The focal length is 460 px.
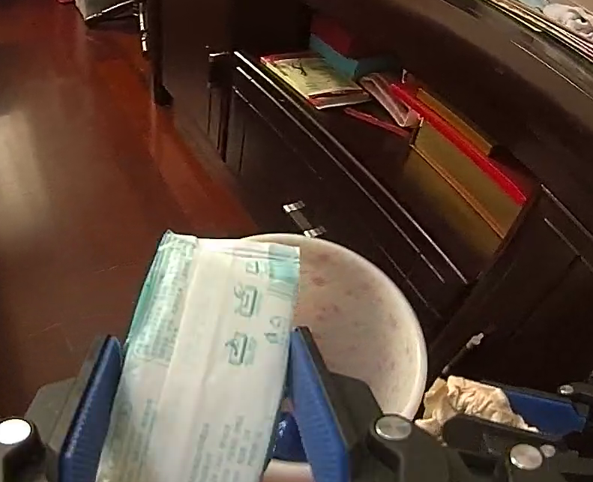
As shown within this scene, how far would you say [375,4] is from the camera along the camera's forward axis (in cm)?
48.8

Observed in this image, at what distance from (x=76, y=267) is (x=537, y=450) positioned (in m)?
0.920

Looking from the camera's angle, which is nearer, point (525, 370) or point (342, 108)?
point (525, 370)

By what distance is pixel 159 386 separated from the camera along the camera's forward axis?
0.104 meters

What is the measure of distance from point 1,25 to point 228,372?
7.202 feet

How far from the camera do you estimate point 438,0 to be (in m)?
0.414

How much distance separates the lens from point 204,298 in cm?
11.7

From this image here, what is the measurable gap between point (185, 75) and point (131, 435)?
3.534 feet

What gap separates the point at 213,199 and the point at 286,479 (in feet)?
2.785

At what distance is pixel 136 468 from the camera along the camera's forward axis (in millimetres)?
97

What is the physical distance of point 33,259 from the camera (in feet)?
2.753

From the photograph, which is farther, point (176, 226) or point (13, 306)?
point (176, 226)

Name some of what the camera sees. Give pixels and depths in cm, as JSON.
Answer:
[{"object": "pink-dotted white bin", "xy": [362, 320], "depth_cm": 44.7}, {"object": "dark cabinet", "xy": [392, 148], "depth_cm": 68.9}, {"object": "wooden floor", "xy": [55, 148], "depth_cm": 109.4}]

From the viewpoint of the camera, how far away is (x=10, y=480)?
0.057 metres

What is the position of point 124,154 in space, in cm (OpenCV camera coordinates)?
(-44.1, -22.5, 112.3)

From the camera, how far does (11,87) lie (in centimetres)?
126.3

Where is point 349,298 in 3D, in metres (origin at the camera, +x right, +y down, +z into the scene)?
(0.053, 0.056, 0.449)

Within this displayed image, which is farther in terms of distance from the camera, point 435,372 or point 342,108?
point 342,108
